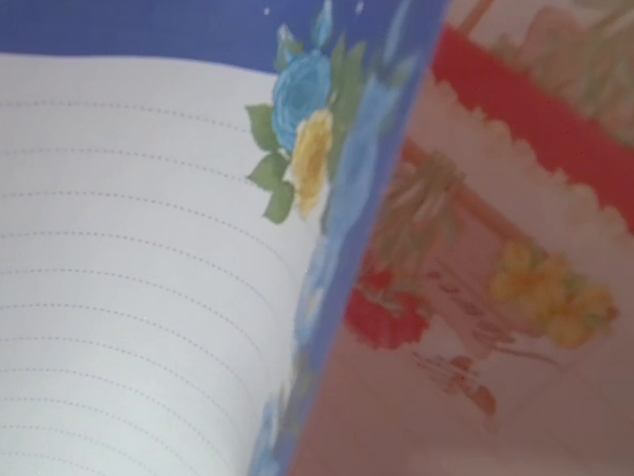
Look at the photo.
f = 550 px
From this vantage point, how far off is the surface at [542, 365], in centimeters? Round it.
Estimated at 10 centimeters.

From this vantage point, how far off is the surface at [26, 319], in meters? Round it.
Roughly 0.11 meters.

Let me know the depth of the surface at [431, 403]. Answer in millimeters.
That's 111 millimeters.

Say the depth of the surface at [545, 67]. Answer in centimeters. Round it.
Close to 9 centimeters.

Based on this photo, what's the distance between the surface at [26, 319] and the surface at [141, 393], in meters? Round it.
~0.03 meters

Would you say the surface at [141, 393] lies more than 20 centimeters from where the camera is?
No.

